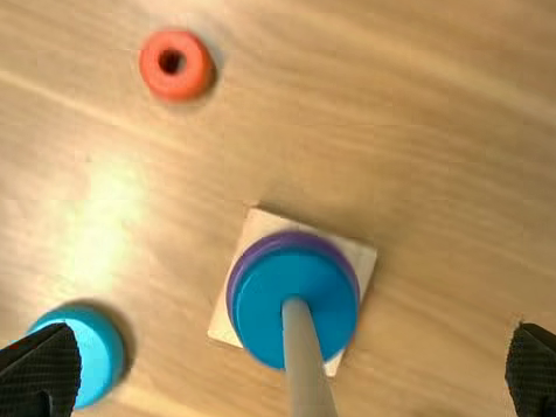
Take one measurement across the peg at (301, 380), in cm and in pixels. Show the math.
Physical size ≈ 1.3 cm
Edges: (287, 382), (327, 379)
Size in pixels = √((327 - 287)² + (382 - 379)²) = 40 px
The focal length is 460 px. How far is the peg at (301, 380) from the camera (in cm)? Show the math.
Depth = focal length × physical size / size in pixels = 460 × 1.3 / 40 = 14.9 cm
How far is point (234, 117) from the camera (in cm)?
29.6
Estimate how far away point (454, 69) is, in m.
0.300
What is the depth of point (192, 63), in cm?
27.5
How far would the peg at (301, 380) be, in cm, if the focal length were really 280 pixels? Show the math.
Depth = focal length × physical size / size in pixels = 280 × 1.3 / 40 = 9.1 cm
